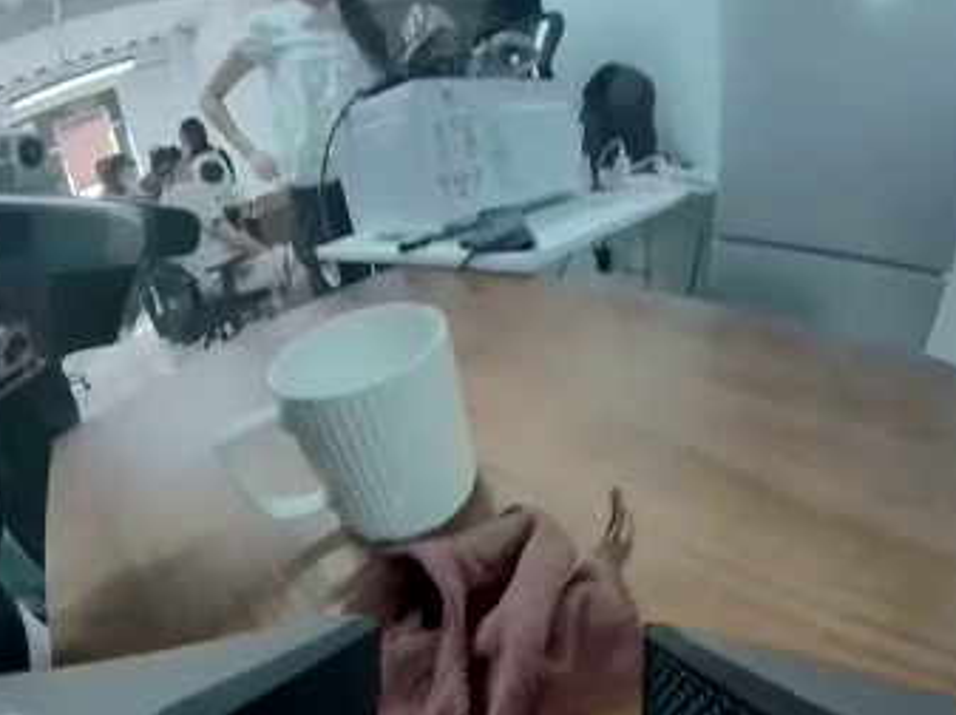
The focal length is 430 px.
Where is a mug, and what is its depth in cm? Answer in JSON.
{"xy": [381, 424], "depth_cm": 18.9}
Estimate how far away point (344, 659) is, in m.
0.072
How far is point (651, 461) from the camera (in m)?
0.246
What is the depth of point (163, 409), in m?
0.401
